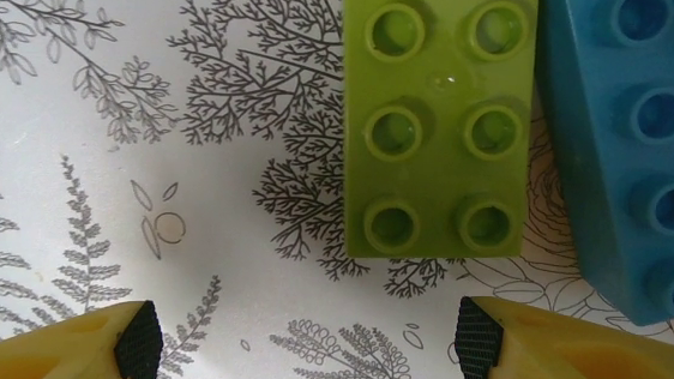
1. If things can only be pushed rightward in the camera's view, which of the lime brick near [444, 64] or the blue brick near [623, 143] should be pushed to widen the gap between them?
the blue brick
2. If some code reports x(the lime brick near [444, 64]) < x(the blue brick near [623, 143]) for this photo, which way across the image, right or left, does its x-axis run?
right
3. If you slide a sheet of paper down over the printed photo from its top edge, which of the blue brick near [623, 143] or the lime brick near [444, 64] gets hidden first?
the lime brick
